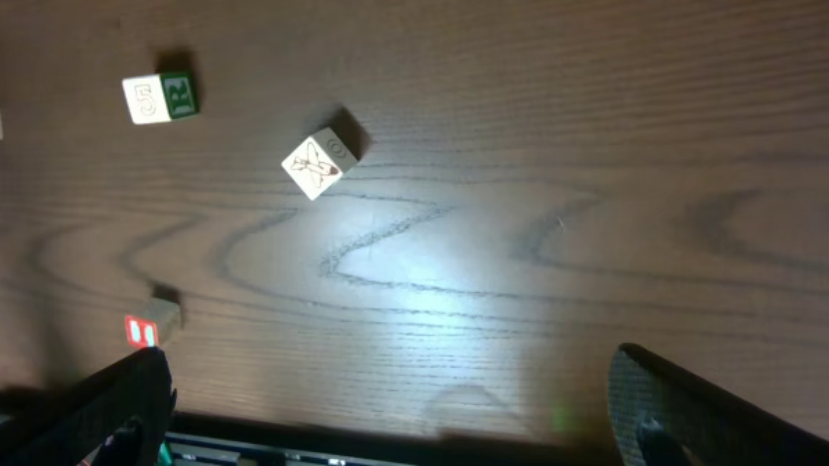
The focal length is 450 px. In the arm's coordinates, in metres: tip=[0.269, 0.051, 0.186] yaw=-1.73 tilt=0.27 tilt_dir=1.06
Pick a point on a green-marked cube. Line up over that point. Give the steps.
Green-marked cube: pixel (159, 93)
Spot straight below the gripper: (467, 168)
Offset right in the picture ~ -0.192 m
Offset up in the picture ~ 0.044 m
Picture right, in the arm's axes = (cos(yaw), sin(yaw)) = (cos(-1.73), sin(-1.73)) = (-0.159, -0.987)
Picture up, in the arm's axes = (-sin(yaw), cos(yaw)) = (0.987, -0.159)
Move = offset right * picture right + offset up * picture up = -0.192 * (-0.159, -0.987) + 0.044 * (0.987, -0.159) = (0.074, 0.183) m
Goal = tip + move = (0.269, 0.051) + (0.074, 0.183) = (0.343, 0.234) m
Distance to move = sqrt(0.074**2 + 0.183**2) = 0.197 m
Lined up already (within 0.02 m)? 0.197 >= 0.02, so no
